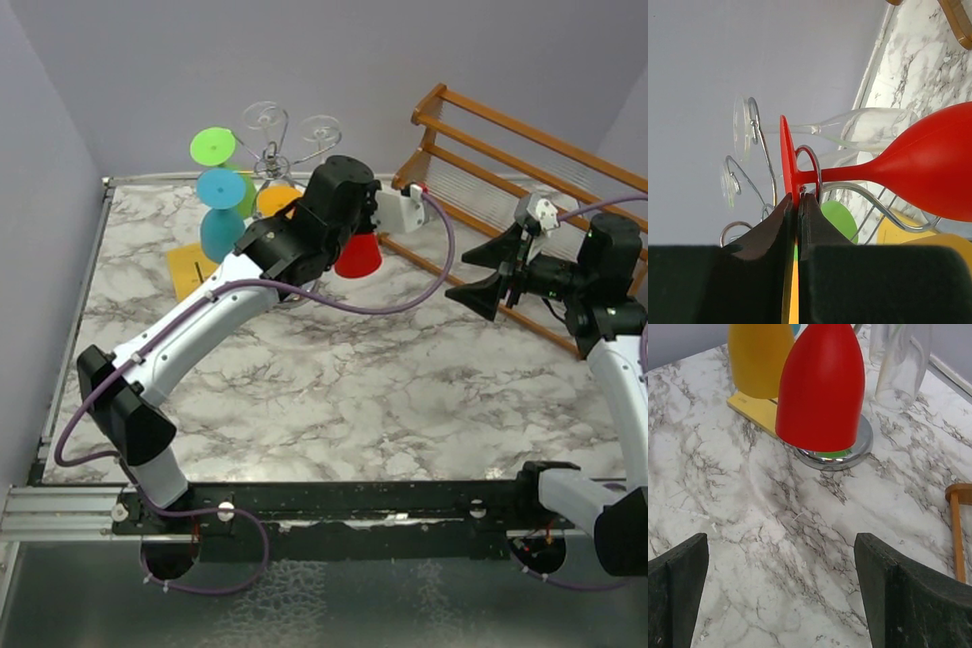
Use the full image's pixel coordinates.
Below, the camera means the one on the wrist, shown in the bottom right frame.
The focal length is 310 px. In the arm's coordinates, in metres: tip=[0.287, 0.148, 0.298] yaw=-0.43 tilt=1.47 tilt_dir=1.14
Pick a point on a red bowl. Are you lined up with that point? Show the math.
Red bowl: at (822, 382)
Where the gripper would land if it went straight down: (805, 639)
Error right in the picture ≈ 0.029 m
Error up in the picture ≈ 0.148 m
Picture right, in the arm's axes = (cos(yaw), sin(yaw)) = (cos(-0.43), sin(-0.43)) = (0.909, -0.417)
Picture up, in the arm's axes = (-sin(yaw), cos(yaw)) = (0.417, 0.909)
Move = error right * picture right + error up * picture up = 0.029 * (0.909, -0.417) + 0.148 * (0.417, 0.909) = (0.088, 0.122) m
Target = tip + move = (0.287, 0.148) + (0.088, 0.122) = (0.375, 0.270) m
Length of the move = sqrt(0.088^2 + 0.122^2) = 0.150 m
Lined up (within 0.02 m)? 0.150 >= 0.02, so no
